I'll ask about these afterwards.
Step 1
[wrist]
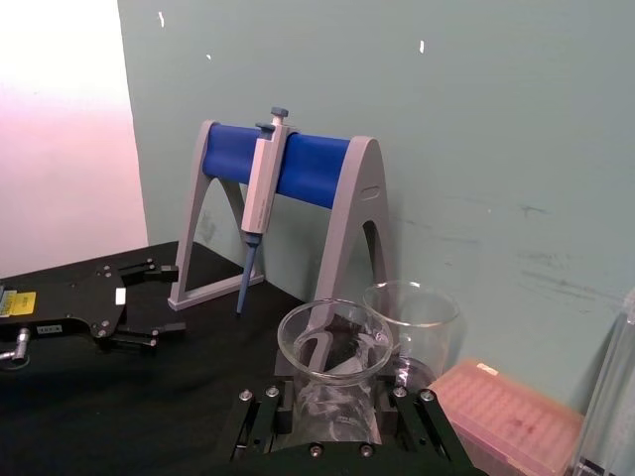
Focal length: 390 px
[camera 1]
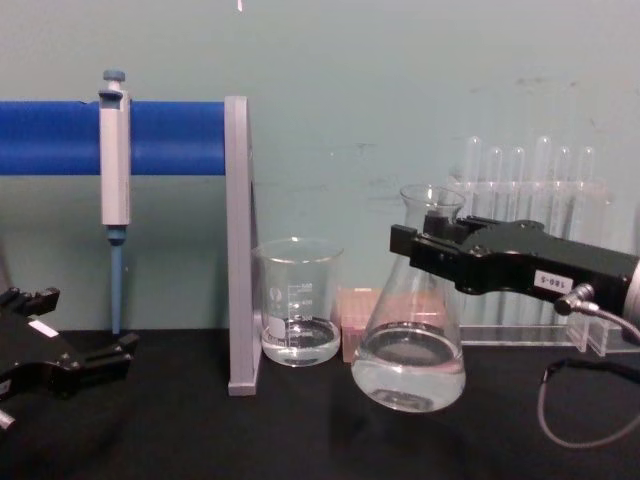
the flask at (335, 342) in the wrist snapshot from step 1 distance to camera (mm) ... 169
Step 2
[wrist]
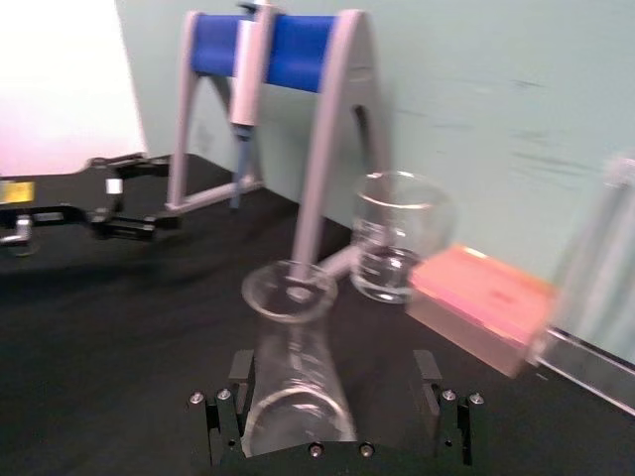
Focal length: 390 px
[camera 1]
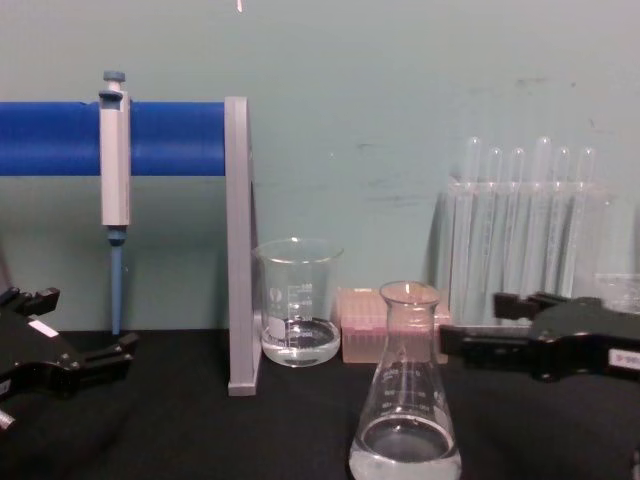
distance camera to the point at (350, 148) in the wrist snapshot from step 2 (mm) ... 508
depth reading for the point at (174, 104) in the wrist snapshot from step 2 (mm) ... 855
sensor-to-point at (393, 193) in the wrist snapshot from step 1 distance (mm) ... 456
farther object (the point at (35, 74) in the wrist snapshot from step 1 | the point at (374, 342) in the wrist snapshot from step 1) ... point at (35, 74) in the wrist snapshot from step 1
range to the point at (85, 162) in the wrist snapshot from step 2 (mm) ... 996
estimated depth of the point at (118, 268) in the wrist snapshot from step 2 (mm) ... 466
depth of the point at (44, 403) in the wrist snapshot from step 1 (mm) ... 396
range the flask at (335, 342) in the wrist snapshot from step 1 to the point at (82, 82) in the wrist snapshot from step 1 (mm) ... 992
